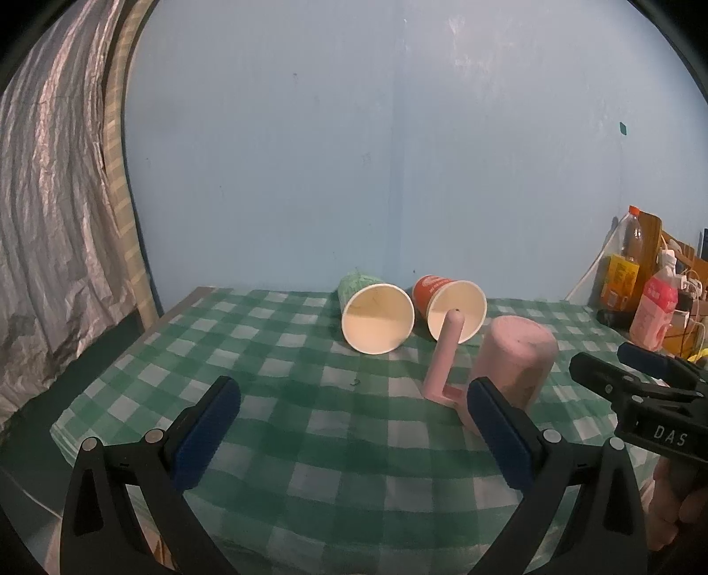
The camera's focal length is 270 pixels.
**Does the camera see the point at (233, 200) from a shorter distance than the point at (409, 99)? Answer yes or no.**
No

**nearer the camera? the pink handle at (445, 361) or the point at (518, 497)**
The point at (518, 497)

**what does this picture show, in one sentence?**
a gripper's view of a checkered tablecloth with two tipped-over paper cups and a pink mug-like object on it, with some bottles off to the right.

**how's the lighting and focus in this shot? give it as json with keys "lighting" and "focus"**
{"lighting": "fairly even, a bit dim", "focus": "mostly clear, slightly soft"}

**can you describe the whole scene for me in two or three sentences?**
a table with a green and white checkered cloth stands against a light blue wall, with two paper cups lying on their sides and a pink mug-like object with a handle on it. black gripper jaws with dark blue pads reach in from the bottom, and a hand holds another gripper at the right. there are bottles and some clutter on the right, and a shiny silver sheet hangs on the left.

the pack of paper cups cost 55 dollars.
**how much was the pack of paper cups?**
55 dollars

